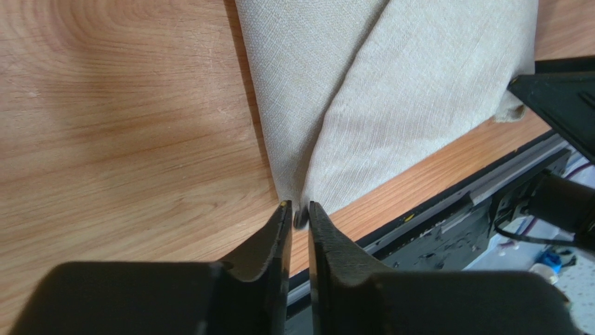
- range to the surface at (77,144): 10.9 cm
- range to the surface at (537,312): 3.1 cm
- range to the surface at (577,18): 29.8 cm
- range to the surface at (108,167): 11.7 cm
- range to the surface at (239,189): 15.6 cm
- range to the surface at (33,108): 9.8 cm
